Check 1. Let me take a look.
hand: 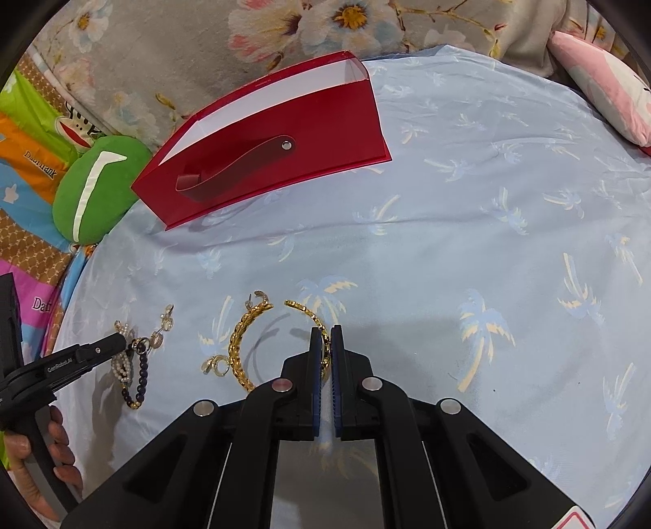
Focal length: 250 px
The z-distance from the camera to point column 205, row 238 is 26.2 centimeters.
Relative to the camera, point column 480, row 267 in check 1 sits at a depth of 14.3 centimeters.
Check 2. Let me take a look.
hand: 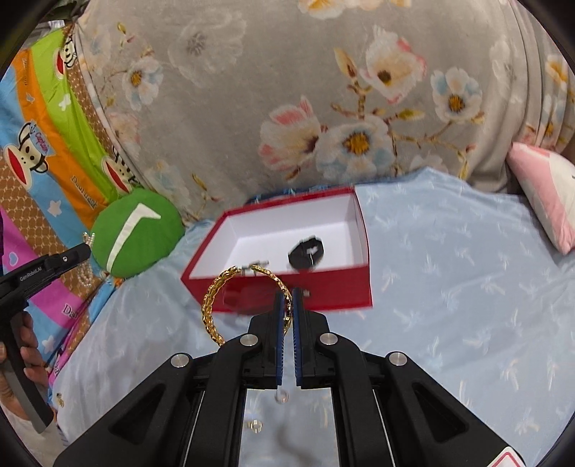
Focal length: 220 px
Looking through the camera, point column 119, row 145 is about 55.1 centimeters away.
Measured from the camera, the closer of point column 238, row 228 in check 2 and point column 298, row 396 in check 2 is point column 298, row 396 in check 2.
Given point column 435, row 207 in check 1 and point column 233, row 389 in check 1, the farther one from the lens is point column 435, row 207 in check 1.
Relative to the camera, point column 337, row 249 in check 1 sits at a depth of 18.7 centimeters.
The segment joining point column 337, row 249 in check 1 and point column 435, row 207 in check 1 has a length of 8.6 centimeters.
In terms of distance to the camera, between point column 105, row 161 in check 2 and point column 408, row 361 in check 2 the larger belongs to point column 105, row 161 in check 2.
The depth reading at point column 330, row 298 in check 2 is 33.3 centimeters.
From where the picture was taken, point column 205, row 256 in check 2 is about 45.7 centimeters away.
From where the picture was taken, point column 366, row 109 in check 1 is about 19.5 centimeters away.
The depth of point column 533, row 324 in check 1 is 11.1 centimeters.
